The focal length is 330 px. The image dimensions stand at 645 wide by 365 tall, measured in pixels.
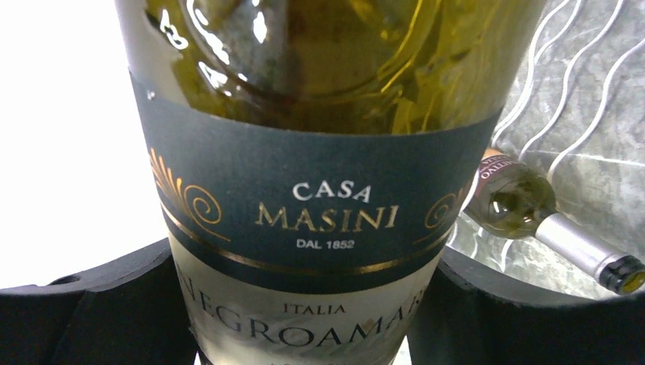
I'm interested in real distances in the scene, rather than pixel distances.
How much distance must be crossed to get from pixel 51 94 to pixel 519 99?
0.613 m

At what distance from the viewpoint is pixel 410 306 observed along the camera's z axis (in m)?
0.083

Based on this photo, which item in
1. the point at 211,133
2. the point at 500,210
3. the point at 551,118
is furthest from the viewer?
the point at 551,118

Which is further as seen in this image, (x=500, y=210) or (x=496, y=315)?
(x=500, y=210)

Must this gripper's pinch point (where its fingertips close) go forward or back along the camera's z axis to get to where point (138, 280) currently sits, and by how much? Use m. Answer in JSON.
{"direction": "back", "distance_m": 0.067}

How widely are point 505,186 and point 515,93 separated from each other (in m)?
0.151

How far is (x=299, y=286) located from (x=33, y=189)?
0.546m

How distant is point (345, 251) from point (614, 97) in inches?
14.19

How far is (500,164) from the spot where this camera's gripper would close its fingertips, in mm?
249

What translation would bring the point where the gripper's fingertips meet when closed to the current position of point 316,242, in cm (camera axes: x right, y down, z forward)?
(0.5, -0.7, -9.0)

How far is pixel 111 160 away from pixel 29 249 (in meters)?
0.155

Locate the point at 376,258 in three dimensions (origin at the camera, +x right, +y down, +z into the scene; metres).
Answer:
(0.011, 0.014, 0.064)

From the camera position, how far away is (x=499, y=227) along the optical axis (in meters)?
0.315

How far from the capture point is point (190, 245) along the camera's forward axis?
0.069 m

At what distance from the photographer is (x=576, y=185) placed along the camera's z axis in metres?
0.310

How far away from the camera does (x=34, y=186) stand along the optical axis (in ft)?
1.466

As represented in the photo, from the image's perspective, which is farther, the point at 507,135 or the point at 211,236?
the point at 507,135

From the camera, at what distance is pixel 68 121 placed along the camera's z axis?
18.07 inches

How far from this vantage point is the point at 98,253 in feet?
1.521

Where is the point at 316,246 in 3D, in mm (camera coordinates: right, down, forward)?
(-1, 11, 60)

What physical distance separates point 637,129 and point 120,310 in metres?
0.379

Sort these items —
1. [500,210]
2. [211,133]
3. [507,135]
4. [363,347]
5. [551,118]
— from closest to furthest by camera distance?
[211,133]
[363,347]
[500,210]
[551,118]
[507,135]

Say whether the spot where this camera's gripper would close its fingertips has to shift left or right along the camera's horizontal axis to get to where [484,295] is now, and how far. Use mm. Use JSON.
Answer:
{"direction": "right", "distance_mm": 41}

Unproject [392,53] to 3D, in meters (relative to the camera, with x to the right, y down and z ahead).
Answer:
(0.010, -0.018, 0.045)

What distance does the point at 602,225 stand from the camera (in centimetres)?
28.6

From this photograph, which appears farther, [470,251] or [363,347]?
[470,251]

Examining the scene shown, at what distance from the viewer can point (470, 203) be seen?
1.092 ft
